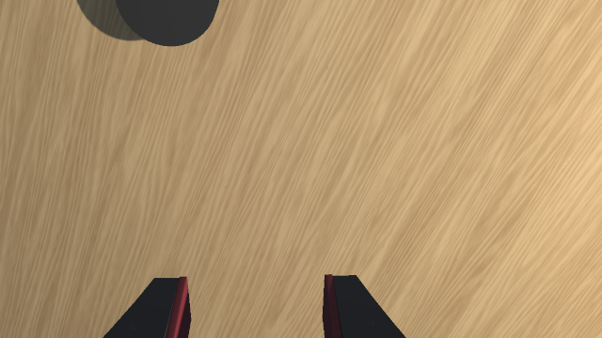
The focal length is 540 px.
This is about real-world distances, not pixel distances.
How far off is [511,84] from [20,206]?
0.321 metres

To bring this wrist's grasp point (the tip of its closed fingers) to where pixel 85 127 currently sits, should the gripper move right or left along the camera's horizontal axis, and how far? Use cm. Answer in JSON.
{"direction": "left", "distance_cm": 12.0}

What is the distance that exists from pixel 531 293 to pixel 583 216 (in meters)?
0.073

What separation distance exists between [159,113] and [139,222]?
0.268 ft

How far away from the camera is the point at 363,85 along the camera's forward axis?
0.328 m

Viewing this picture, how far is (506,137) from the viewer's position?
1.151 ft

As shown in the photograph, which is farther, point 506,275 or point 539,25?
point 506,275

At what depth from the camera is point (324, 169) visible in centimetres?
35.4

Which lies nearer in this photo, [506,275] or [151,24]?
[151,24]

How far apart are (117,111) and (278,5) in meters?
0.116

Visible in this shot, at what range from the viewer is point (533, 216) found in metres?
0.382

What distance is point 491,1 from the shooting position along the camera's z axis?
30.9cm

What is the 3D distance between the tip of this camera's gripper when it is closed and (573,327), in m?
0.392

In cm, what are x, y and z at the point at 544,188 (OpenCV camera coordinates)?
(16.6, 1.3, 37.1)

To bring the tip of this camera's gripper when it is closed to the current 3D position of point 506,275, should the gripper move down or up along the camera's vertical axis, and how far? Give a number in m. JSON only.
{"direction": "down", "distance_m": 0.049}

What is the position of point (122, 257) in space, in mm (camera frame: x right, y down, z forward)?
(-123, 62, 376)

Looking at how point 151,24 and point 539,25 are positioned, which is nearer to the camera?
point 151,24

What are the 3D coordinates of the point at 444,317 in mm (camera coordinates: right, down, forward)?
(111, 116, 422)

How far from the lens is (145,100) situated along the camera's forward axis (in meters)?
0.324

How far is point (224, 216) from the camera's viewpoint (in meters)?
0.366

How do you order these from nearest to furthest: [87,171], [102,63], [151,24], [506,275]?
1. [151,24]
2. [102,63]
3. [87,171]
4. [506,275]

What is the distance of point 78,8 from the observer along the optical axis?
0.297m

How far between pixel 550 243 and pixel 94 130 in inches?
12.70

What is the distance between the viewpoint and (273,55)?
0.316m

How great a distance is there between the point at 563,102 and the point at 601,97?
0.024 metres

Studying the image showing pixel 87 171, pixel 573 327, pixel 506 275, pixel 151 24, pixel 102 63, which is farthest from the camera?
pixel 573 327

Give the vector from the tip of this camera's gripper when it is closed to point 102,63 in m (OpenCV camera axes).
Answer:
(-0.104, -0.092, 0.181)
